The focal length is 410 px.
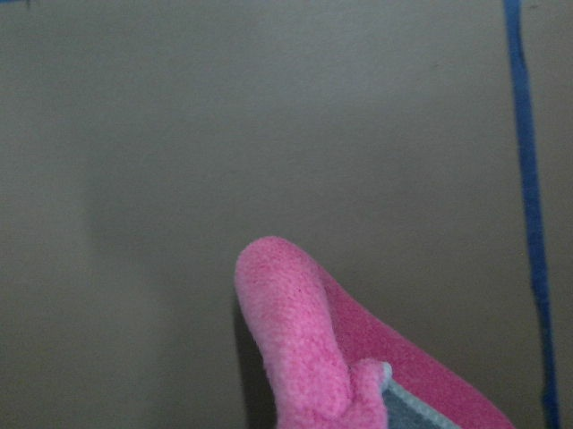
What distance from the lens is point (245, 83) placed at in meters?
0.23

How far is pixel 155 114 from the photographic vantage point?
0.23 m

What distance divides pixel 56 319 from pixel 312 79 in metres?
0.20

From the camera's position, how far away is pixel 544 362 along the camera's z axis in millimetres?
229

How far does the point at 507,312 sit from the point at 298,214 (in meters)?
0.13

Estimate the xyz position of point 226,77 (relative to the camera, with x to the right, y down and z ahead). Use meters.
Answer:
(-0.033, -0.075, 0.228)

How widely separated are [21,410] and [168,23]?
23.5cm

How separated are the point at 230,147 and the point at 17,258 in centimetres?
13.6

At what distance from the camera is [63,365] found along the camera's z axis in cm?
23.5

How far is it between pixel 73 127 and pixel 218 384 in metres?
0.17

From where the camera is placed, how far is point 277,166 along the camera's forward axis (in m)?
0.23

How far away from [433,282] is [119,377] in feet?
0.60

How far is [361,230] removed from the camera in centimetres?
22.9

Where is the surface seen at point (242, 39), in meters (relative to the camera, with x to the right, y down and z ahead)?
(-0.025, -0.095, 0.227)

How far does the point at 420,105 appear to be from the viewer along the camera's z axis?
227 mm

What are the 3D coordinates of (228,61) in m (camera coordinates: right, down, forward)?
(-0.032, -0.084, 0.228)

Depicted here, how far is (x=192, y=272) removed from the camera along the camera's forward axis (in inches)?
9.11

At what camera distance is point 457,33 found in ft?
0.74
